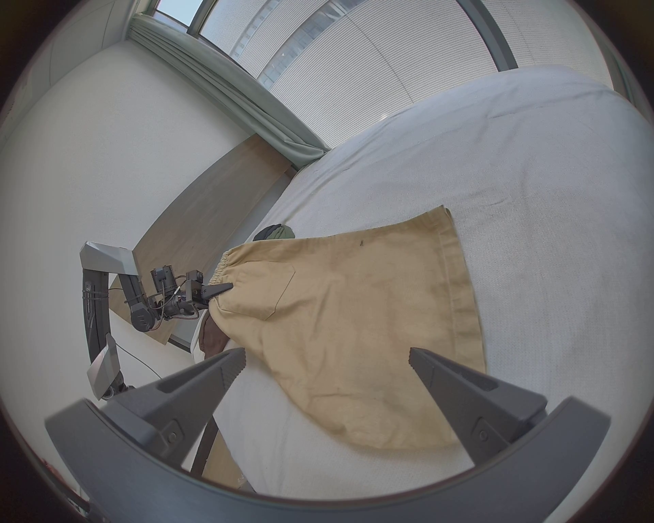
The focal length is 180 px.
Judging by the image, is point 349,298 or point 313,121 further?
point 313,121

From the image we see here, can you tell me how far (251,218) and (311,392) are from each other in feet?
3.566

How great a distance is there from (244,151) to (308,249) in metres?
1.191

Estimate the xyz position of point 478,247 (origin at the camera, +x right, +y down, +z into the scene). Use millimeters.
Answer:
(164, -16, 154)

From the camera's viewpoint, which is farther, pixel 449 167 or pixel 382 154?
pixel 382 154

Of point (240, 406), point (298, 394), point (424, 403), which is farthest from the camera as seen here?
point (240, 406)

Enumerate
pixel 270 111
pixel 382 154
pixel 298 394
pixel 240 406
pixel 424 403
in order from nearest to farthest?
pixel 424 403, pixel 298 394, pixel 240 406, pixel 382 154, pixel 270 111

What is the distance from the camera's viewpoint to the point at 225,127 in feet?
3.267

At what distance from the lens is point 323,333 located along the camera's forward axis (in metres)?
0.223

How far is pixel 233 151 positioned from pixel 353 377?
138.7 cm

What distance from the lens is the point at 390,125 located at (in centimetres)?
63.8

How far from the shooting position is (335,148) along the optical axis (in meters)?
1.054

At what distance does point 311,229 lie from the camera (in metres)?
0.474

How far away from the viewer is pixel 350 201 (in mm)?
417

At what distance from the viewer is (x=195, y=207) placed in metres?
0.828

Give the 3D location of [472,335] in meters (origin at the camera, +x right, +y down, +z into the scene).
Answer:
(0.126, 0.063, 0.118)

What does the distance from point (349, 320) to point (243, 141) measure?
1.417m

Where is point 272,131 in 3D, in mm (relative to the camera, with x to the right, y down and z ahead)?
(-375, -914, 1038)

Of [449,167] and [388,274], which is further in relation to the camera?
[449,167]

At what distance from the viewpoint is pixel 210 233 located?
2.869ft

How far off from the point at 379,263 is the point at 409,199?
0.450 feet

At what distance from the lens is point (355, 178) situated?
48.7 centimetres

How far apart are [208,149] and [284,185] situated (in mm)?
604
